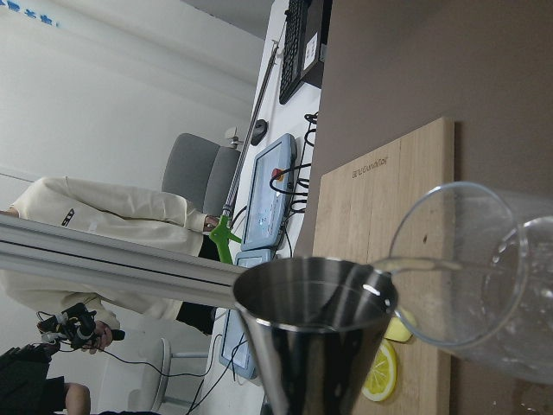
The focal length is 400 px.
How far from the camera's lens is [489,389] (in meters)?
0.320

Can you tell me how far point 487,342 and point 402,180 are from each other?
0.341 meters

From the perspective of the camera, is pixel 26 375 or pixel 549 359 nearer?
pixel 549 359

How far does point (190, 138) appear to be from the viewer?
89.58 inches

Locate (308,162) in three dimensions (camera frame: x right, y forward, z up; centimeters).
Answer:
(7.2, 93.4, 11.1)

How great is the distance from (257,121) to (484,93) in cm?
98.9

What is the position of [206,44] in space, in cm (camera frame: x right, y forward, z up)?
(-41.6, 238.6, 98.2)

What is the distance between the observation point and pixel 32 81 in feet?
7.240

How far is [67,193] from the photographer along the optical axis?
52.11 inches

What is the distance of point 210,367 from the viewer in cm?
119.7

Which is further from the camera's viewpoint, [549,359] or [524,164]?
[524,164]

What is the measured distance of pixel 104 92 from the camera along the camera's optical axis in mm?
2382

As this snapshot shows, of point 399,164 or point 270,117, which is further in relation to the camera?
point 270,117

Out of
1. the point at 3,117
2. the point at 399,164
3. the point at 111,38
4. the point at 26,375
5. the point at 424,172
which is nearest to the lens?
the point at 424,172

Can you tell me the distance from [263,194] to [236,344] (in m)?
0.393

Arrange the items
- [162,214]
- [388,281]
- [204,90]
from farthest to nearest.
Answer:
[204,90] > [162,214] > [388,281]

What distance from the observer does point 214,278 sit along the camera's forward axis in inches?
22.10

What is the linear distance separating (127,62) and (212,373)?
6.457 ft

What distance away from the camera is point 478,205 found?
159 millimetres

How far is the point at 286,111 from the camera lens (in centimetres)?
116.1

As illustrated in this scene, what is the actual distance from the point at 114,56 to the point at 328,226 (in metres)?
2.266

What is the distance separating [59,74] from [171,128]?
2.233 feet

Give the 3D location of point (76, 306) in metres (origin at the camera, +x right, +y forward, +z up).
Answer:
(-0.546, 1.094, -0.263)
